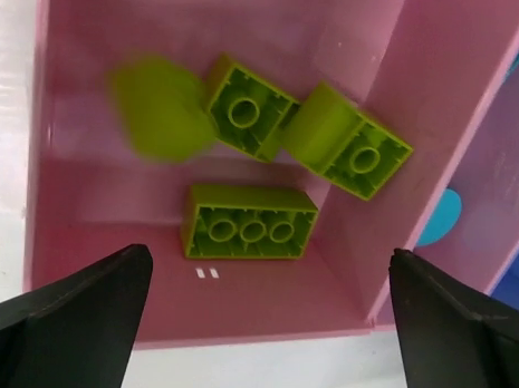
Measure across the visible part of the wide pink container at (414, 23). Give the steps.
True size ≈ 15.1 cm
Opposite edges: (32, 141), (470, 141)
Apparent size = 470 − 32 = 438 px
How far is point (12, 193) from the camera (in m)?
0.190
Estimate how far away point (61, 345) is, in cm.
9.2
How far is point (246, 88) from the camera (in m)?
0.177
